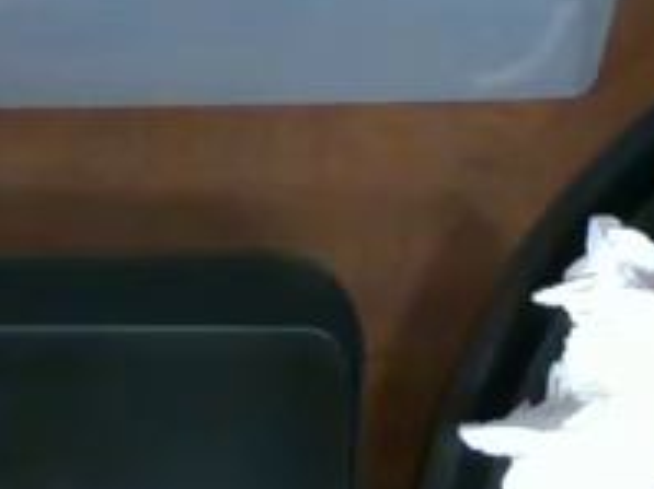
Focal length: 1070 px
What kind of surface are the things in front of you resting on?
A brown, wood-like surface

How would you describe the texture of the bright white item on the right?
Crumpled and creased

What's the depth of the white tissue at (626,379) in this frame? Measure in cm. Roughly is fine.
25 centimeters

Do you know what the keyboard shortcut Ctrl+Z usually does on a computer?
Undoes the last action

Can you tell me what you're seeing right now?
I see a brown wood-like surface with part of a pale grey object at the top, a dark rounded-corner object at the lower left, and crumpled white material in a black, curved-rimmed container on the right.

